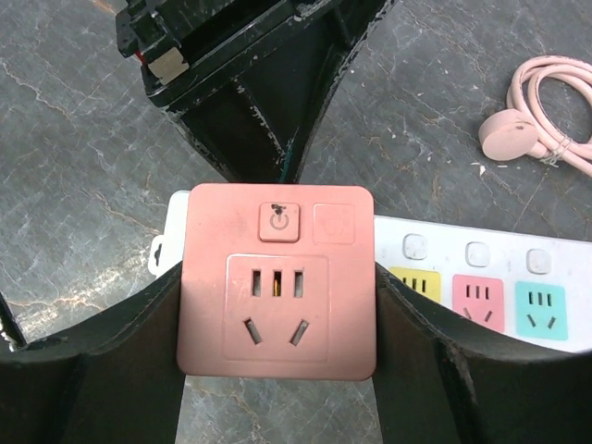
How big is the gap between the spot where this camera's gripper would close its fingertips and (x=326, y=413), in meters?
0.152

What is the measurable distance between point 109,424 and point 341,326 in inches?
2.57

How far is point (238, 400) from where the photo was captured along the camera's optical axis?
0.821 feet

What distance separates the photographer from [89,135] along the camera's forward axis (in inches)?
10.86

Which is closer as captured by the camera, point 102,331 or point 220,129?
point 102,331

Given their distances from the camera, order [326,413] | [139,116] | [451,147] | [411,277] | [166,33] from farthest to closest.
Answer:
[451,147], [139,116], [326,413], [411,277], [166,33]

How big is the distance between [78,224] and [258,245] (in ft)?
0.634

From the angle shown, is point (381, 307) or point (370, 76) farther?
point (370, 76)

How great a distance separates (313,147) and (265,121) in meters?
0.151

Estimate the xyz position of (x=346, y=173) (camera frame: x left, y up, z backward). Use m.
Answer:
(-0.037, 0.035, -0.294)

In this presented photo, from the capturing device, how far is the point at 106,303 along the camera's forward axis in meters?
0.253

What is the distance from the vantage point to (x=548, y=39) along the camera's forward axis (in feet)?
1.132

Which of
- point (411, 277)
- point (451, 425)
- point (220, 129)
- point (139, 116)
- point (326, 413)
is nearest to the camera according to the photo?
point (451, 425)

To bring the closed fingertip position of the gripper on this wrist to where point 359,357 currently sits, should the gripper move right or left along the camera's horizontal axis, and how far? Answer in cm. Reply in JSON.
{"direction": "right", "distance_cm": 2.5}

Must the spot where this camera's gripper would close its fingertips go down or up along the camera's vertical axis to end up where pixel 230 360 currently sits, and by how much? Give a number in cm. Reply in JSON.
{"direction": "down", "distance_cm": 2.3}

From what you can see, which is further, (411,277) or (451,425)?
(411,277)

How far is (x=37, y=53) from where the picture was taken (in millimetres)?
284

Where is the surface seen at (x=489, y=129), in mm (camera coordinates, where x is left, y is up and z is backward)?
(-138, 66, -289)

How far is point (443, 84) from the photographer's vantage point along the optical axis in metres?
0.321

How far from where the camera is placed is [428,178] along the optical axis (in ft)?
0.990

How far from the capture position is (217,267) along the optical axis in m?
0.121

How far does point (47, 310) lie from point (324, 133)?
8.76 inches

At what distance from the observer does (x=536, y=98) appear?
0.999ft

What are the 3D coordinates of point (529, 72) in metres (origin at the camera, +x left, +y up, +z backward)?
(-0.187, 0.120, -0.325)

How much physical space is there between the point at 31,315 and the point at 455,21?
387 millimetres

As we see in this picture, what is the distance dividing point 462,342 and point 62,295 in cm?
25.3

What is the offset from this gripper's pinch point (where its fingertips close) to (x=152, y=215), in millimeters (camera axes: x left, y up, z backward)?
(92, 22, -120)
